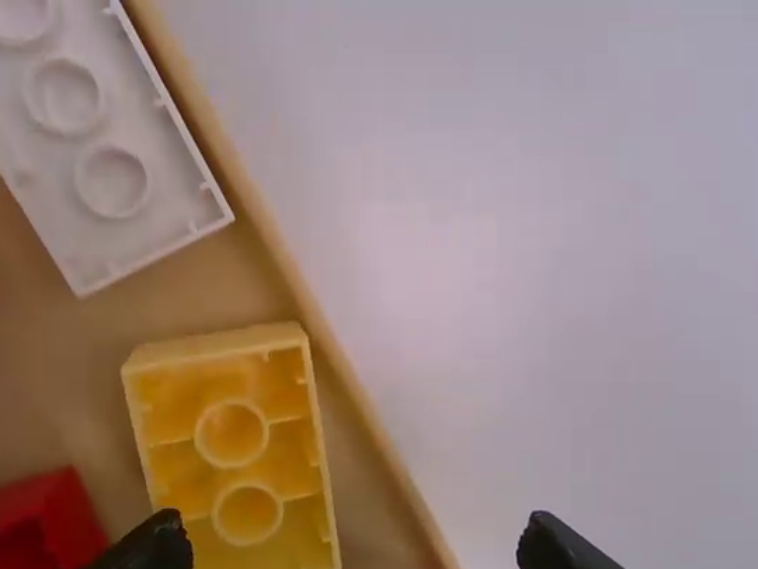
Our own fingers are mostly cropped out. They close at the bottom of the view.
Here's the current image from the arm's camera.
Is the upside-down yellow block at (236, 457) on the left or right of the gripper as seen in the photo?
Left, judging by the image.
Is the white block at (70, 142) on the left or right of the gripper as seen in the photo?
Left, judging by the image.
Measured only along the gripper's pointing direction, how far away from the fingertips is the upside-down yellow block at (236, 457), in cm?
About 1.3 centimeters along the axis.
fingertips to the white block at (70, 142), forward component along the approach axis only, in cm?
3.2 centimeters from the fingertips.
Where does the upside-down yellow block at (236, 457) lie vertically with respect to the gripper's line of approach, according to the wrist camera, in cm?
Approximately 0.8 centimeters up.
